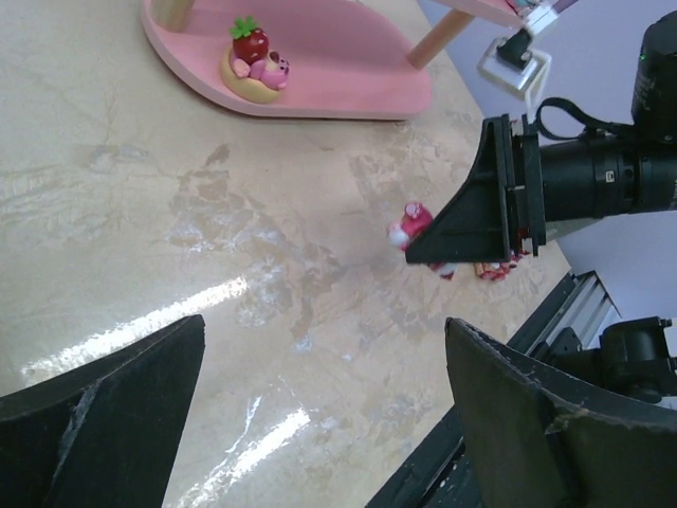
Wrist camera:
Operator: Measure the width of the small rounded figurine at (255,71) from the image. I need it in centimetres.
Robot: 5.1 cm
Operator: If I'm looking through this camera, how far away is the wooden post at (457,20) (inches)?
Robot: 20.6 in
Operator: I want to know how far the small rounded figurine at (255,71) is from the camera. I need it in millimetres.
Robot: 364 mm
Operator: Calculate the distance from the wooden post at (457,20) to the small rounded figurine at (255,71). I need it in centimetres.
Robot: 30.8 cm
